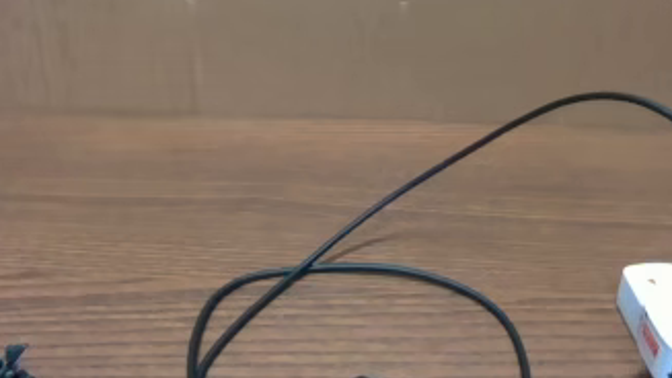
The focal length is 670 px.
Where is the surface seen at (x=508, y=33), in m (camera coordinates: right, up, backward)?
(0.154, 0.138, -0.584)

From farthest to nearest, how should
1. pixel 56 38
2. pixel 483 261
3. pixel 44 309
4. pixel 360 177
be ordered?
pixel 56 38, pixel 360 177, pixel 483 261, pixel 44 309

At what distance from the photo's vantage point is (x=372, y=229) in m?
0.470

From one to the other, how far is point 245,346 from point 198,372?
0.031m

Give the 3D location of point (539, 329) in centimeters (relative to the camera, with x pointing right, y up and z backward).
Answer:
(11.5, -7.9, -38.1)

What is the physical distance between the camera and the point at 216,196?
0.510 metres

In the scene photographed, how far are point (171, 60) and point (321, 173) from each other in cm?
19.8

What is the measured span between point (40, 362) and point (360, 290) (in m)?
0.181

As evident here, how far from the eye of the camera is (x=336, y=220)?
0.477 m

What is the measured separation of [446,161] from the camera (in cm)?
54.9

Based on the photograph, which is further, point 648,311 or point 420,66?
point 420,66

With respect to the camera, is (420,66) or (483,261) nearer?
(483,261)

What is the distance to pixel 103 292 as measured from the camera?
0.409 metres

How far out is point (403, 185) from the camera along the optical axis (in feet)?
1.659

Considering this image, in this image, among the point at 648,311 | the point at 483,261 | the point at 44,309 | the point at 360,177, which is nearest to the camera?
the point at 648,311

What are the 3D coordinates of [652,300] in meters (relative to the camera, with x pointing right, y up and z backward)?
(0.160, -0.056, -0.339)

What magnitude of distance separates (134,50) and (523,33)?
14.07 inches

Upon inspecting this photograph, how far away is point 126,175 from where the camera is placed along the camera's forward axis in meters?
0.537

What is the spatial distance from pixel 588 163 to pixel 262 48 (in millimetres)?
305

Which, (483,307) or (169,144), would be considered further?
(169,144)

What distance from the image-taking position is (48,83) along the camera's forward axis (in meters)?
0.644

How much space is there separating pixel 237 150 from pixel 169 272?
174 millimetres

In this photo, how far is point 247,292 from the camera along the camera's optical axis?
0.408 metres
